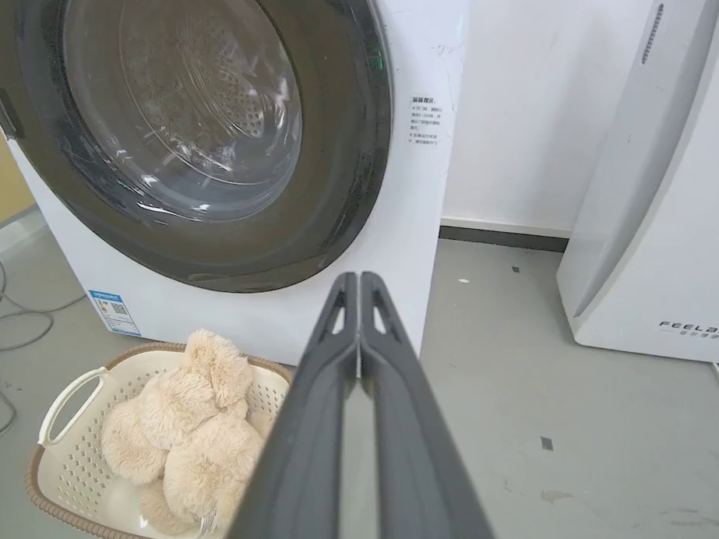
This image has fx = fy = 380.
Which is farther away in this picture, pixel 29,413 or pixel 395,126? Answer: pixel 29,413
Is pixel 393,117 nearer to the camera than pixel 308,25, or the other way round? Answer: pixel 308,25
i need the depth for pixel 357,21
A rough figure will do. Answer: about 302 millimetres
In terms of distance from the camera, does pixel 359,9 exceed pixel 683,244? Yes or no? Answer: no
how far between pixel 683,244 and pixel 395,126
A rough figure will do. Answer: about 491 millimetres
